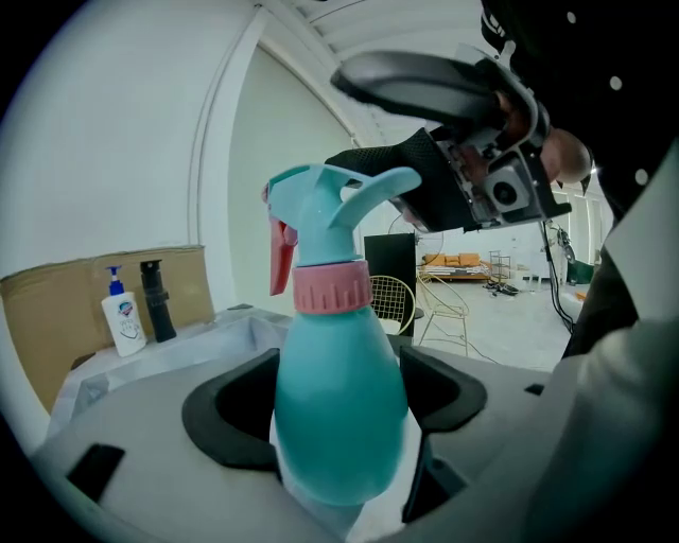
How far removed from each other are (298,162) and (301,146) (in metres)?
0.180

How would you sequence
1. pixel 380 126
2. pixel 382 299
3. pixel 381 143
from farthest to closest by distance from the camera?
pixel 381 143 > pixel 380 126 > pixel 382 299

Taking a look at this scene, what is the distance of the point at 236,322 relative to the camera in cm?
35.3

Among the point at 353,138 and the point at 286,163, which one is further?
the point at 353,138

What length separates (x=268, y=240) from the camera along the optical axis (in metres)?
0.871

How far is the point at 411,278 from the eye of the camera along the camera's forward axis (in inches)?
47.59

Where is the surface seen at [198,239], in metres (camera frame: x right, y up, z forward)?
(-0.429, 0.097, 0.385)

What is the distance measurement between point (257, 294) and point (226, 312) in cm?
39.8

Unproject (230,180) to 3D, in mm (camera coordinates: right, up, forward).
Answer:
(-536, 441, 627)

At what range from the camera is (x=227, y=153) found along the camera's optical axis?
0.419m

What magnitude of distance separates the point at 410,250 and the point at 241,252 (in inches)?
44.83

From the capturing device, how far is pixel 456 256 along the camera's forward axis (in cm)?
391.0

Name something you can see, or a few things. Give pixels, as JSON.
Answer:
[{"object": "soap pump bottle", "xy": [123, 317]}, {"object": "teal spray bottle", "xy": [341, 403]}, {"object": "black faucet", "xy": [157, 299]}]

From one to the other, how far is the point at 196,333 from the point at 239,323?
0.107 m

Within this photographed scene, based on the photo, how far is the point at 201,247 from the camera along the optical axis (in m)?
0.380

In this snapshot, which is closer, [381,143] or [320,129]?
[320,129]

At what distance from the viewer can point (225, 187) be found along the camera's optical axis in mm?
437

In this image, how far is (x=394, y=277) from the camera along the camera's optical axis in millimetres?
1261
